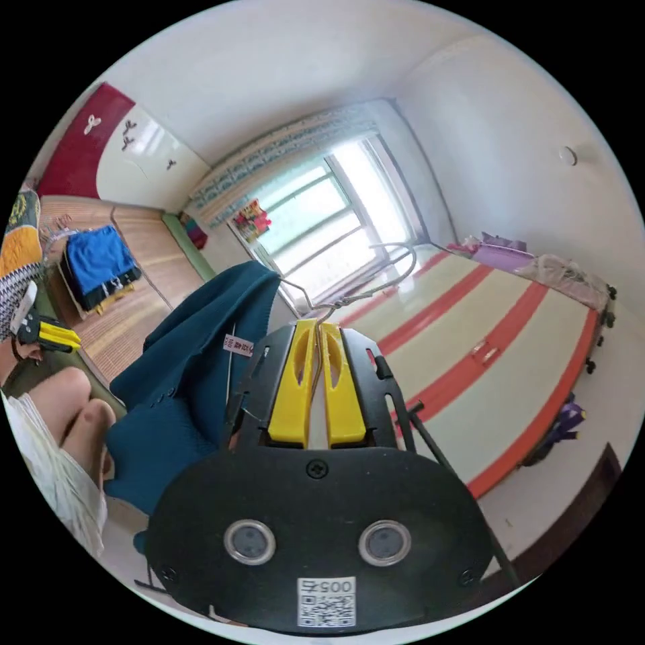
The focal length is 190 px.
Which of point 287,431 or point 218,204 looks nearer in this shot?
point 287,431

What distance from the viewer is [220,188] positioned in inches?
57.82

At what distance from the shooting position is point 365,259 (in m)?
2.534

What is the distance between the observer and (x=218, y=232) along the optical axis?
5.558 feet

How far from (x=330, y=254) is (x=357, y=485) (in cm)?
257.6

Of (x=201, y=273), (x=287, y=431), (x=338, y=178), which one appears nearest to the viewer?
(x=287, y=431)

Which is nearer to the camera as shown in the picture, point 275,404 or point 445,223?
point 275,404

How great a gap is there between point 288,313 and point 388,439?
7.411 ft

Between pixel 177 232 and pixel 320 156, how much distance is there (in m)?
1.750

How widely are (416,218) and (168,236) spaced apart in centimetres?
288.0

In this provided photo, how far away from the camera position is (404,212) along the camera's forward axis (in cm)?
222.3

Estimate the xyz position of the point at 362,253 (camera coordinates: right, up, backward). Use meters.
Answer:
(0.536, 1.019, -2.490)

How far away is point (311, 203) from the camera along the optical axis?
207.7cm

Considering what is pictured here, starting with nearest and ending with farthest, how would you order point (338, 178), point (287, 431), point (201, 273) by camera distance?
point (287, 431) < point (201, 273) < point (338, 178)

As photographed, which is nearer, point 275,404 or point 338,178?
point 275,404

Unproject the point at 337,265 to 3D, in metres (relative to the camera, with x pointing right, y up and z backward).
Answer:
(0.184, 0.842, -2.494)

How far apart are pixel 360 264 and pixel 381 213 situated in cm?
77.8

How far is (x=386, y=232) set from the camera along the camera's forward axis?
238.1cm

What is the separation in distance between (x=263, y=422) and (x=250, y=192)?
7.243 feet

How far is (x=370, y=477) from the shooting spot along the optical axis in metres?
0.042

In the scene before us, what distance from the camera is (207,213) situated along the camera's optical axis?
154.7cm

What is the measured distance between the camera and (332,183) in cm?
201.3

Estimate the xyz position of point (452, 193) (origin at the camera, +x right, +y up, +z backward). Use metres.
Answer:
(1.531, 1.578, -1.598)
